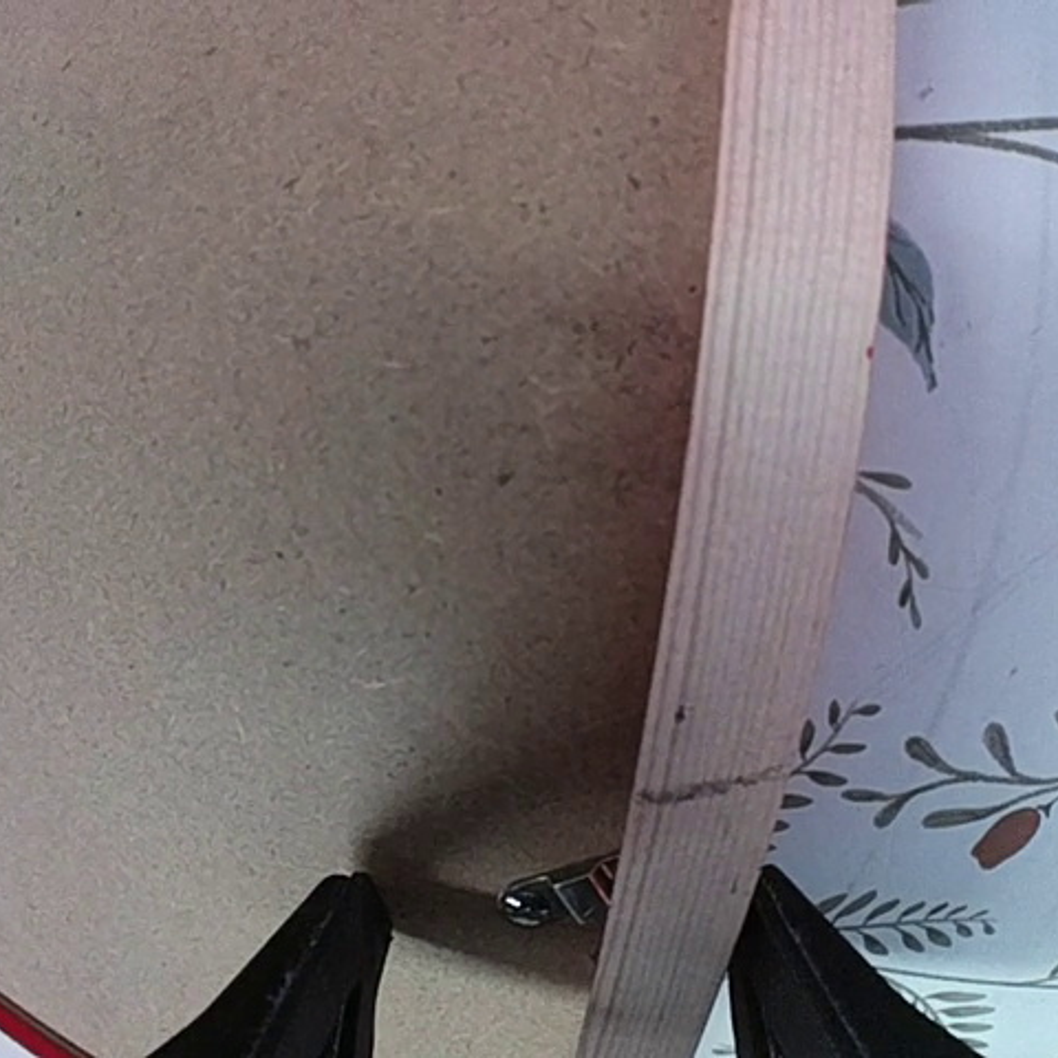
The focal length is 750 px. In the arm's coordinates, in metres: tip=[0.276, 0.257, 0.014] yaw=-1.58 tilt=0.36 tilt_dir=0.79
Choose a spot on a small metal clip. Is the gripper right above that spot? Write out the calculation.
Small metal clip: at (576, 893)
Going straight down, the gripper lands at: (558, 889)
Offset right in the picture: about 0.003 m
Offset up in the picture: about -0.001 m
Picture right, in the arm's axes = (cos(yaw), sin(yaw)) = (cos(-1.58), sin(-1.58)) = (-0.009, -1.000)
Picture up, in the arm's axes = (-sin(yaw), cos(yaw)) = (1.000, -0.009)
Move = offset right * picture right + offset up * picture up = 0.003 * (-0.009, -1.000) + (-0.001) * (1.000, -0.009) = (-0.001, -0.003) m
Target = tip + move = (0.276, 0.257) + (-0.001, -0.003) = (0.275, 0.254) m
Length of the move = sqrt((-0.001)^2 + (-0.003)^2) = 0.003 m
Lined up (within 0.02 m)? 0.003 < 0.02, so yes
